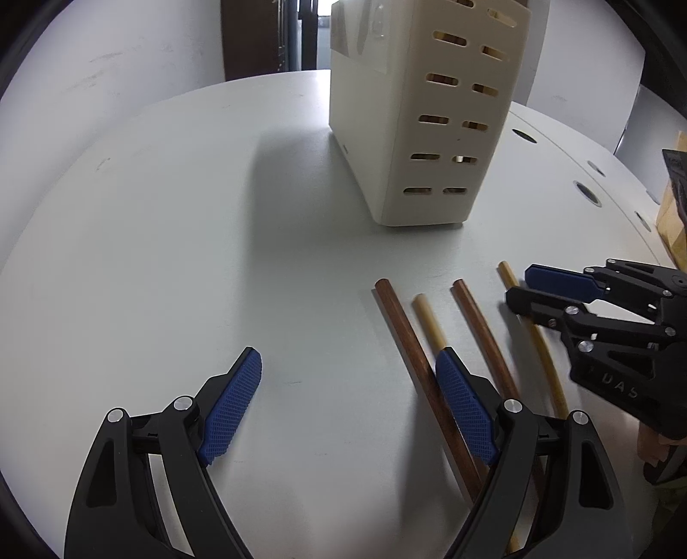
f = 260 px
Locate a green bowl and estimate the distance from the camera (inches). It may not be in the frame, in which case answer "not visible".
not visible
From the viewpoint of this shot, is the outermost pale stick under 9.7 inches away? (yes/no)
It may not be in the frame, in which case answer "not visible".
yes
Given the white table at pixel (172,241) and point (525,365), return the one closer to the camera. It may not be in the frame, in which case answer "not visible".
point (525,365)
